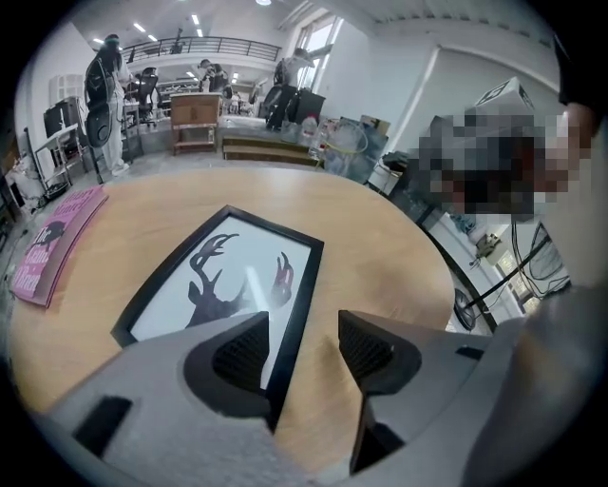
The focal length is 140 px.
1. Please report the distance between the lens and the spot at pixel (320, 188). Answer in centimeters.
Roughly 34.7 cm.
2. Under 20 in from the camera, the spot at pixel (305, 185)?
Yes.
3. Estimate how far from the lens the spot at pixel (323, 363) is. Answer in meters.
Roughly 0.103 m.
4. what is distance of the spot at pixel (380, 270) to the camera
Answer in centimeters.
Roughly 20.4 cm.
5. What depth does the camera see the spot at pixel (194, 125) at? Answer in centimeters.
Roughly 125.9 cm.
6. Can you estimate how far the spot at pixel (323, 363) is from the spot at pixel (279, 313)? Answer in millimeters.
Roughly 61 mm.
